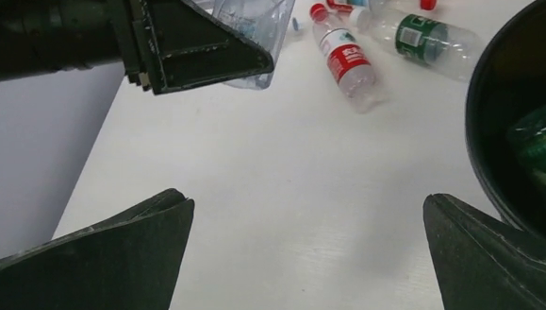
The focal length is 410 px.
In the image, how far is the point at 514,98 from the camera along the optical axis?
0.356 m

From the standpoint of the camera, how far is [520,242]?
0.291 ft

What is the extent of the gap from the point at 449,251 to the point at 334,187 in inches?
19.52

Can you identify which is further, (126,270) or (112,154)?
(112,154)

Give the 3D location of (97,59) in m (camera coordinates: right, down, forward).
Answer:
(-0.120, -0.066, 0.292)

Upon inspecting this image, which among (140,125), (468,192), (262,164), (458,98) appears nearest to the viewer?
(468,192)

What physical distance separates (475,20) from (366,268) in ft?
1.377

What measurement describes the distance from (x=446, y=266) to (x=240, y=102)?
0.678 metres

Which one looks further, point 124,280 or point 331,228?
point 331,228

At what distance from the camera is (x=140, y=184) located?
0.810 m

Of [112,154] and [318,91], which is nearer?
[318,91]

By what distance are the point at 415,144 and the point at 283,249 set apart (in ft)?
0.817

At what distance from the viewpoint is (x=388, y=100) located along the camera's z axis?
2.057 feet

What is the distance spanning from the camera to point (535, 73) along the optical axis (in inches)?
13.43

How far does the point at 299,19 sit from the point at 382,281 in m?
0.517

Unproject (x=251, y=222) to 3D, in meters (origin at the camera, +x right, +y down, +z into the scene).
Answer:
(-0.032, 0.107, 0.657)

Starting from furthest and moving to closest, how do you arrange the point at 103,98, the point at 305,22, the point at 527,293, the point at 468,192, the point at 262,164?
1. the point at 103,98
2. the point at 305,22
3. the point at 262,164
4. the point at 468,192
5. the point at 527,293

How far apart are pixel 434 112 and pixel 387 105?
0.246 feet

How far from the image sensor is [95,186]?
0.871 metres

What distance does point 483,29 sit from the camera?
59.7 cm

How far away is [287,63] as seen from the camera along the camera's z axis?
0.760 m

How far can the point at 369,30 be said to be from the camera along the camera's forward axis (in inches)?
26.32

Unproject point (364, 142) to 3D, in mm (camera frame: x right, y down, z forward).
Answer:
(142, -20, 618)
